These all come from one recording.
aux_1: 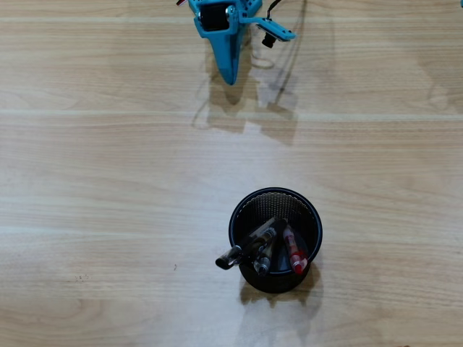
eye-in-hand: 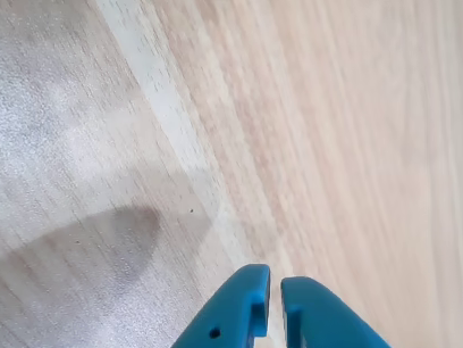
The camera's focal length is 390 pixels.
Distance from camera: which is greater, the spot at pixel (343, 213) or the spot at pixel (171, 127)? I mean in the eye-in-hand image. spot at pixel (343, 213)
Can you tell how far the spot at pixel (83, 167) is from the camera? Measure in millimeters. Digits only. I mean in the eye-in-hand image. 126
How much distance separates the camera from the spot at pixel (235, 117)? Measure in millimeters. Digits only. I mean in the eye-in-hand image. 159
